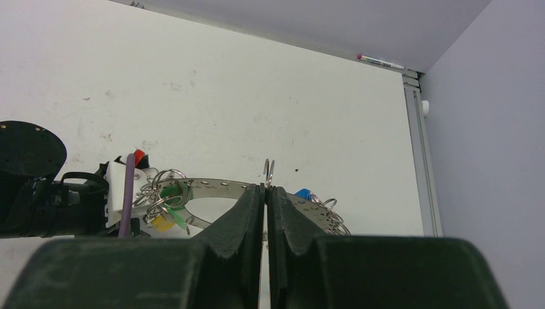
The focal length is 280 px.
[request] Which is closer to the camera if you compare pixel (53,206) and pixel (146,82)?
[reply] That's pixel (53,206).
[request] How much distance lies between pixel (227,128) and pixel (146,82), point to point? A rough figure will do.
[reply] Just about 19 centimeters.
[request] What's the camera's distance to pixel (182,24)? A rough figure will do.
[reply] Its depth is about 65 centimeters.
